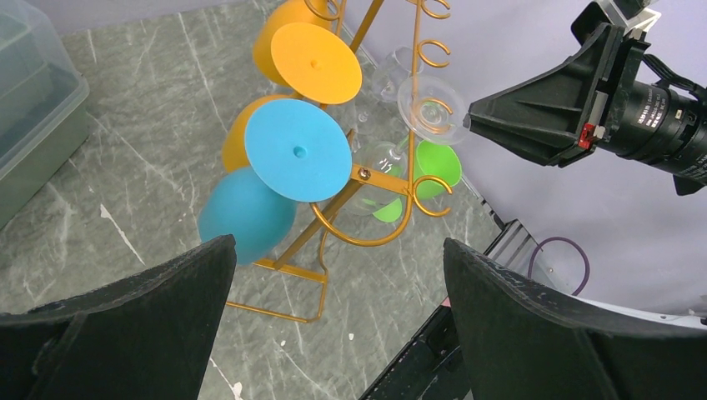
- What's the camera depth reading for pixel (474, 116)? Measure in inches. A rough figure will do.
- 11 inches.
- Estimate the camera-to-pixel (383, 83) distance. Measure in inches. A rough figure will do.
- 26 inches.
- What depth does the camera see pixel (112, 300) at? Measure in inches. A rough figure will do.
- 3 inches.
